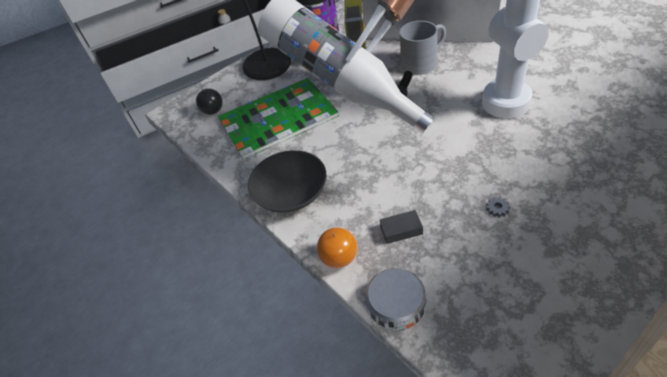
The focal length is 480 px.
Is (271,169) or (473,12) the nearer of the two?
(271,169)

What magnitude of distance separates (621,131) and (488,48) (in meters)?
0.350

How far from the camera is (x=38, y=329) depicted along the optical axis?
67.69 inches

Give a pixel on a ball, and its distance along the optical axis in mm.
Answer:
(209, 101), 1020 mm

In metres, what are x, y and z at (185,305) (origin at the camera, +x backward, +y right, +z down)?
(-1.701, -0.525, 0.416)

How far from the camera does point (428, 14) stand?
3.505 feet

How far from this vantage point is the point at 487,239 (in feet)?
2.484

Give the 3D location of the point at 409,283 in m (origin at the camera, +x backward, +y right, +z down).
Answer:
(-0.686, 0.108, 0.136)

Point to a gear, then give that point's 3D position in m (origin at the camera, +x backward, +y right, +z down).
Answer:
[496,210], at (-0.780, 0.265, 0.036)

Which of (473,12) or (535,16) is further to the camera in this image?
(473,12)

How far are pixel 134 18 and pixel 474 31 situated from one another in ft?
4.916

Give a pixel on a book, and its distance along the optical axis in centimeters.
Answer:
(277, 117), 100.7 centimeters

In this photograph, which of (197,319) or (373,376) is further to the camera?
(197,319)

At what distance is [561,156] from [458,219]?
23.2cm

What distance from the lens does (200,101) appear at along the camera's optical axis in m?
1.022

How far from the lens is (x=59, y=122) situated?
8.313 ft

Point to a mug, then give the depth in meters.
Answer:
[420, 51], 1.009 meters

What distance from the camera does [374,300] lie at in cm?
67.6

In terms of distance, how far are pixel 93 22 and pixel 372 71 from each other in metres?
1.663

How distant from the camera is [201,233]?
6.257 feet

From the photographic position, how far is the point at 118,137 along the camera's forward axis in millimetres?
2379
